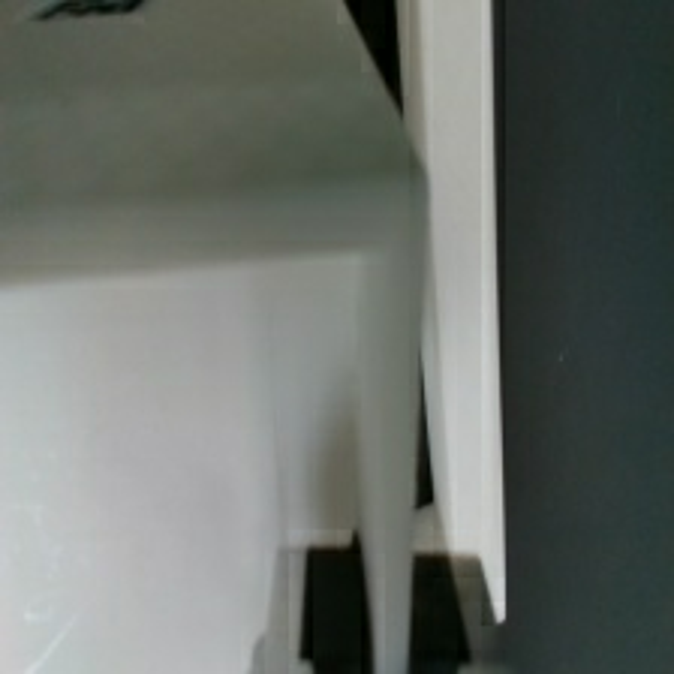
point 510,615/point 491,353 farther from lens:
Point 510,615
point 519,540 depth estimate:
22.7cm
extra camera distance point 525,446 compared to point 648,67:
3.8cm
camera range to point 398,130:
13.8cm
point 606,43 depth:
17.1cm
real distance point 491,353 to point 398,130:
5.7cm
